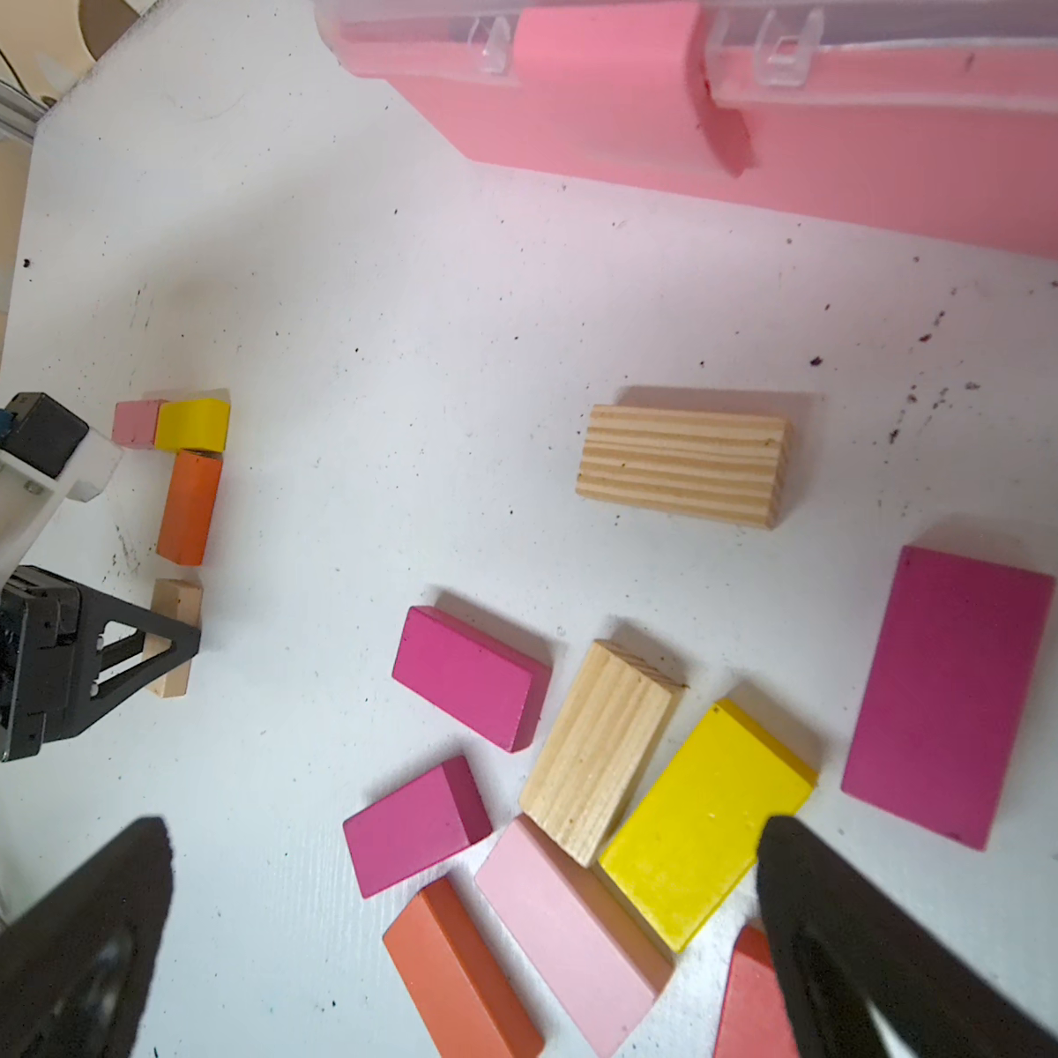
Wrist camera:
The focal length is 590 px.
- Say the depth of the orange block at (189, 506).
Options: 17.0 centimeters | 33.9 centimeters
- 33.9 centimeters
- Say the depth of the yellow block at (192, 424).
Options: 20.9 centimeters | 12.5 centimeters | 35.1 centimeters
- 35.1 centimeters
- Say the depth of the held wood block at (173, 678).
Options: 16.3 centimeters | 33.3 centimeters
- 33.3 centimeters
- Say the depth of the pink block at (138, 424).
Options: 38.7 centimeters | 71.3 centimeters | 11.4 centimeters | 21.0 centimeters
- 38.7 centimeters
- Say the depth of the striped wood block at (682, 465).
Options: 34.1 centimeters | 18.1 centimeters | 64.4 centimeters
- 18.1 centimeters
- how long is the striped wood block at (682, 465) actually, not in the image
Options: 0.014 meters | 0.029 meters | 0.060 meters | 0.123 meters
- 0.060 meters
